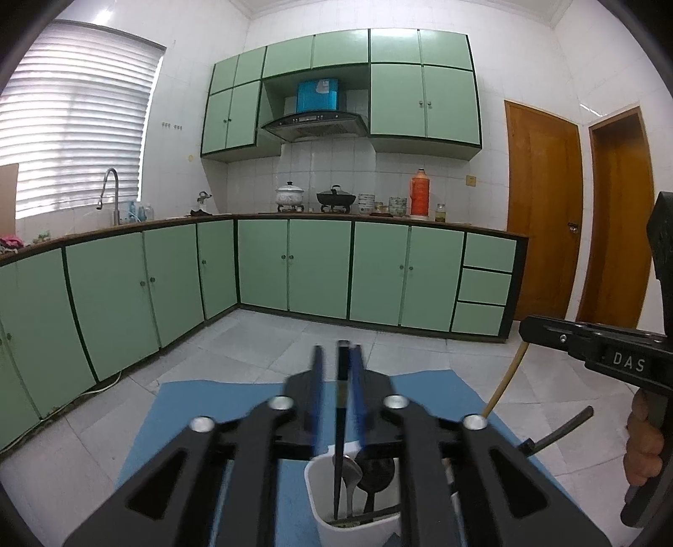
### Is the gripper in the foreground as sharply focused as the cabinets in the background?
No, the gripper in the foreground appears blurrier than the cabinets.

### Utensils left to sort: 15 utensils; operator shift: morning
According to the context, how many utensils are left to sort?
There are 15 utensils left to sort.

### Distance, pixel column 401, row 357 to pixel column 484, row 154 in m? Answer in a sentence.
As the crow flies, pixel column 401, row 357 to pixel column 484, row 154 is 1.75 m.

### For the log: distance between the red thermos at column 421, row 192 and pixel column 159, row 296 in m? Answer in a sentence.
A straight line from the red thermos at column 421, row 192 to pixel column 159, row 296 would be 1.71 m long.

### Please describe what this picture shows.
The picture shows a white-tiled kitchen with green cabinets, viewed from behind a dark gripper that is positioned over a white container of utensils, with a hand holding another black device at the right.

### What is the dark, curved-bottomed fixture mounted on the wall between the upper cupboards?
It is a range hood.

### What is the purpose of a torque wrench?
A torque wrench is used to tighten fasteners to a specified torque.

